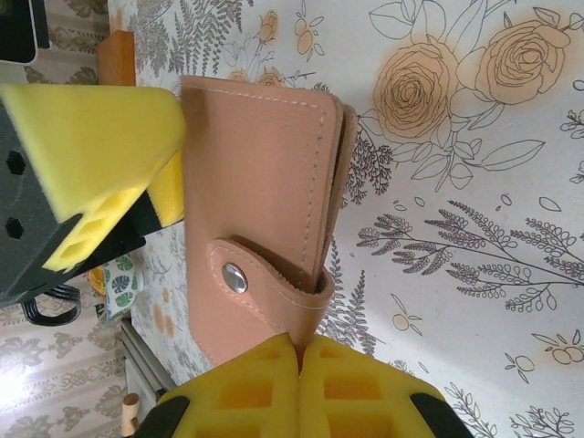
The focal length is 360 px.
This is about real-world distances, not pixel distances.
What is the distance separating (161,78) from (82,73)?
0.294 meters

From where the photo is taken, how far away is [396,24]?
0.500 feet

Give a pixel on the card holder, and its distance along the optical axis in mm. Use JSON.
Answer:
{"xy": [256, 174], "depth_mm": 91}

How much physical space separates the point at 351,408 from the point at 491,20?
0.439 feet

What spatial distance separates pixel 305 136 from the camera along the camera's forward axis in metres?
0.078

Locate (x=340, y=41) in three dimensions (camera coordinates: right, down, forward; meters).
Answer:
(0.023, -0.089, 0.178)

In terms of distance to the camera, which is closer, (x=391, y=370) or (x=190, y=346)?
(x=391, y=370)

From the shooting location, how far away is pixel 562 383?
118 millimetres

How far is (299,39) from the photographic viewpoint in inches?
7.91

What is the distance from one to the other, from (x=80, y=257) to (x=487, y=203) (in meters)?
0.142

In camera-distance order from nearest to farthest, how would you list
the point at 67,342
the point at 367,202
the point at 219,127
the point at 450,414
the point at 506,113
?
1. the point at 450,414
2. the point at 219,127
3. the point at 506,113
4. the point at 367,202
5. the point at 67,342

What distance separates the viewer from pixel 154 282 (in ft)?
1.531

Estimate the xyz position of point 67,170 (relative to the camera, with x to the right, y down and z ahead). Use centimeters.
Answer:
(-5.4, -1.2, 8.4)

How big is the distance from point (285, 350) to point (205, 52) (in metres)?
0.276

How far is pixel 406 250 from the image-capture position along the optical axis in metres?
0.161

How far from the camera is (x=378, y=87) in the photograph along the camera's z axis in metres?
0.163

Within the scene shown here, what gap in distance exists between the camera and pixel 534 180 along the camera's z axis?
0.389ft

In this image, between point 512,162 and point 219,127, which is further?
point 512,162
